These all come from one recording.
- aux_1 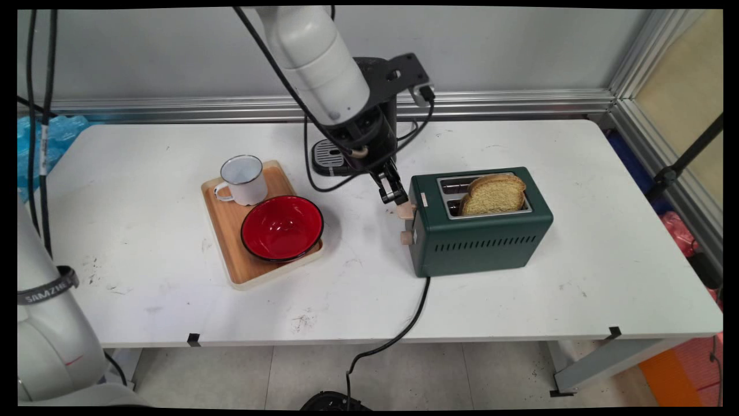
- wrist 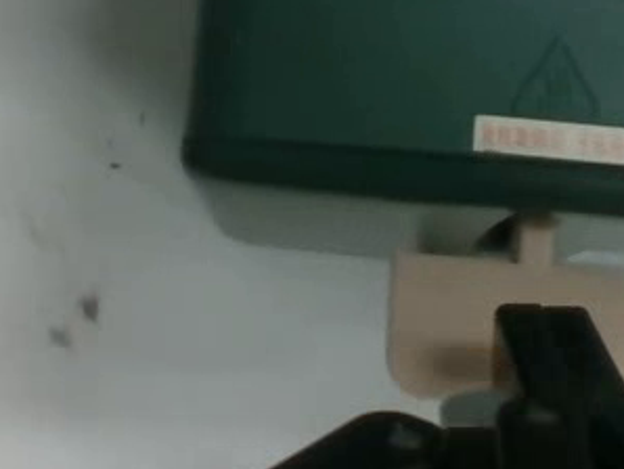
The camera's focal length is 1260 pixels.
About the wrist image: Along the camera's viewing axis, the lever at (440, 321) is 23.4 cm out.
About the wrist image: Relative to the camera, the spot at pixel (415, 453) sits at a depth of 13.4 cm.
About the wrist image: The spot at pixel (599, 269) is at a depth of 23.6 cm.
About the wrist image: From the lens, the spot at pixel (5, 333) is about 38.0 cm away.
